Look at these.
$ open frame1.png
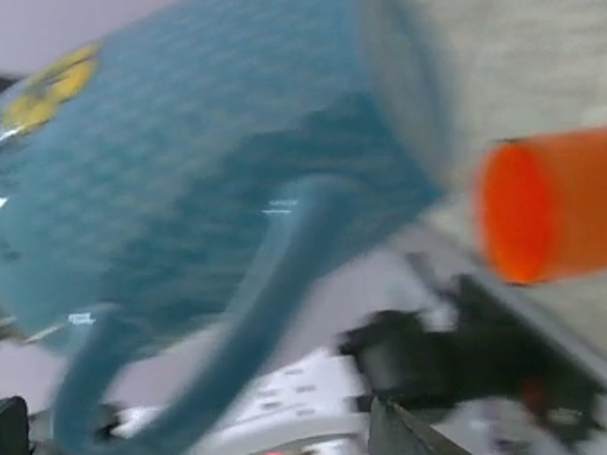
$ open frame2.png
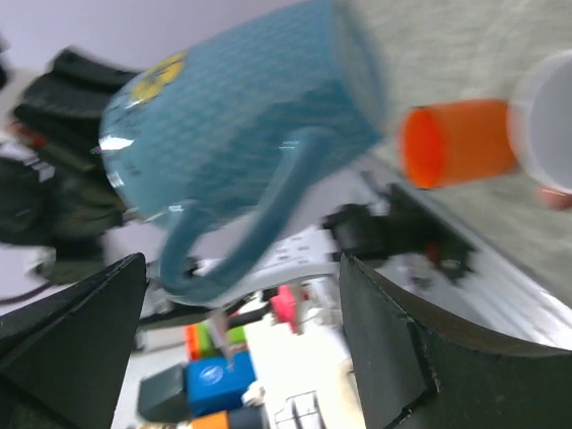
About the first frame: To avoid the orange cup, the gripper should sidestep left.
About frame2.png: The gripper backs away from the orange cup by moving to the left.
